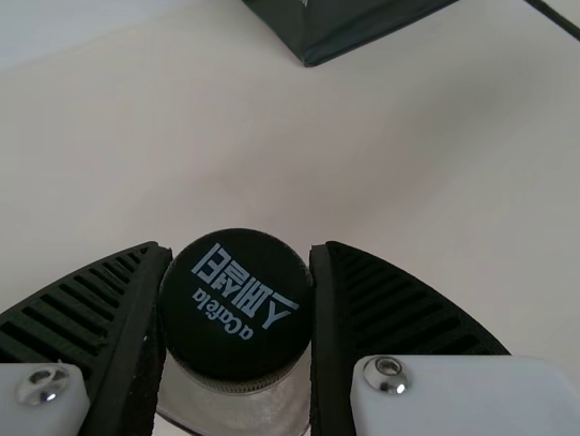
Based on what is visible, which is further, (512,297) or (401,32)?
(401,32)

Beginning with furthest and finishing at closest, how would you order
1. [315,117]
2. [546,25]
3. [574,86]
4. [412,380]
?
[546,25], [574,86], [315,117], [412,380]

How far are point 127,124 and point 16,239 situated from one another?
4.91 inches

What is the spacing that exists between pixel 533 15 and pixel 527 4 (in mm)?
17

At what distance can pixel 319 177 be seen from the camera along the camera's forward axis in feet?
1.12

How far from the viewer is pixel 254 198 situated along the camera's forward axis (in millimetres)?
327

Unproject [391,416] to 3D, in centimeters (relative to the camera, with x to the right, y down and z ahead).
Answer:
(1.5, 3.0, 6.3)

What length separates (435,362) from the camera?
2.84 inches

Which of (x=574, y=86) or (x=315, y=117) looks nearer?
(x=315, y=117)

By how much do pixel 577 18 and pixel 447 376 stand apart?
1.809ft

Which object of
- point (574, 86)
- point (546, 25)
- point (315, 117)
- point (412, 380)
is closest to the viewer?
point (412, 380)

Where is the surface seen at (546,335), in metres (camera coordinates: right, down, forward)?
(0.181, 0.083, 0.302)

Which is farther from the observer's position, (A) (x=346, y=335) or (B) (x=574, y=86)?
(B) (x=574, y=86)

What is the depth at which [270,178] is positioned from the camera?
336mm

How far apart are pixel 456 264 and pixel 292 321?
252 millimetres

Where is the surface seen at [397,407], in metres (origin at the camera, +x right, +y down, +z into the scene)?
(0.016, 0.029, 0.064)

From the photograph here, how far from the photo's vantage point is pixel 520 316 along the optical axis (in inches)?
12.07

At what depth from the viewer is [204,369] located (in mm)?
96

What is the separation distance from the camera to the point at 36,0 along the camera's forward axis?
0.33 m

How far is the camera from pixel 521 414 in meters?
0.06

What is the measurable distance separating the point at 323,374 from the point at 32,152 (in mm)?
336

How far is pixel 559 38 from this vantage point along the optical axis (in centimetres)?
45.2

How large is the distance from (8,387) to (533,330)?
0.33 metres
